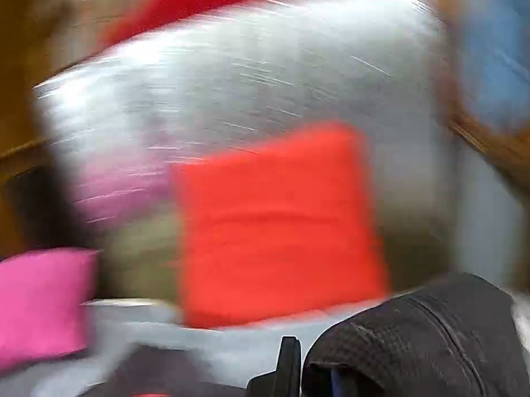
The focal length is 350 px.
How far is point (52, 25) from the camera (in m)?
0.642
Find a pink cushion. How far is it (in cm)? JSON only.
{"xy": [19, 311], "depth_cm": 40.8}
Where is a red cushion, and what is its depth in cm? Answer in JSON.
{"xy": [279, 237], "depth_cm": 66.9}
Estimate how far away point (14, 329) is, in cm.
38.8
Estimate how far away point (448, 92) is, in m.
0.689
